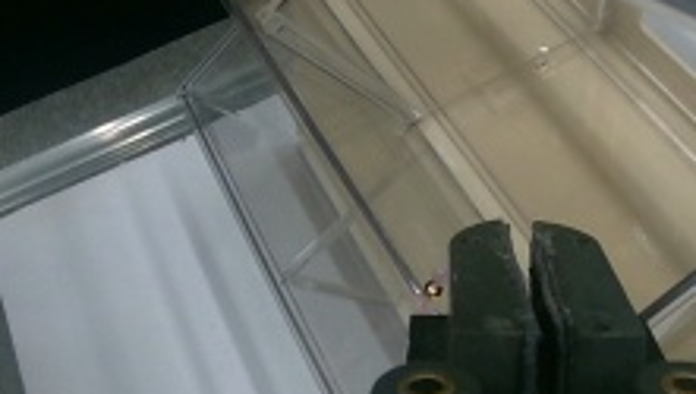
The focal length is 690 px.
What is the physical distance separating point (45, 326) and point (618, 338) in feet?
1.262

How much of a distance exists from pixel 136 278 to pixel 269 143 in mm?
107

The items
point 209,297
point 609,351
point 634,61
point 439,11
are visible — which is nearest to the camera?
point 609,351

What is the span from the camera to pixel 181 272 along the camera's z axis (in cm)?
39.9

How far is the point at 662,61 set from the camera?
0.805 feet

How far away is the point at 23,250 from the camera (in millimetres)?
431

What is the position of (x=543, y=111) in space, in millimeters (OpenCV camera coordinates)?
(74, -32, 252)

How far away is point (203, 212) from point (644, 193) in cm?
26.8

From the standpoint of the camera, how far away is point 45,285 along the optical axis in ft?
1.359

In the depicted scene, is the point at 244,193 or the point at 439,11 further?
the point at 244,193

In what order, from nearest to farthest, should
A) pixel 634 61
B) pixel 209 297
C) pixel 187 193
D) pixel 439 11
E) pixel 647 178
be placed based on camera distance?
pixel 647 178 < pixel 634 61 < pixel 439 11 < pixel 209 297 < pixel 187 193

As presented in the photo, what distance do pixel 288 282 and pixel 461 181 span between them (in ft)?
0.303

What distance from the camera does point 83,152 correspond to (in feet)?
4.492

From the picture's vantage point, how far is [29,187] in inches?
52.77

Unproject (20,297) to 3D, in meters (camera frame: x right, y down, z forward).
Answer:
(-0.180, 0.057, 0.413)

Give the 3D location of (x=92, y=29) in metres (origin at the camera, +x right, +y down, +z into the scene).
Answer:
(-0.367, -0.244, 1.096)

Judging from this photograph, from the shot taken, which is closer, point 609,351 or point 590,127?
point 609,351

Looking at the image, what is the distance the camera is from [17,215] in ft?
1.462

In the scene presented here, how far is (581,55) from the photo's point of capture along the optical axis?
0.263m

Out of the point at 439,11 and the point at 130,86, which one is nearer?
the point at 439,11

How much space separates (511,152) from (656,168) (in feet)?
0.170

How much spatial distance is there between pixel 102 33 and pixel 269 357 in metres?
0.872

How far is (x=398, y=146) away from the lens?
25.8 centimetres
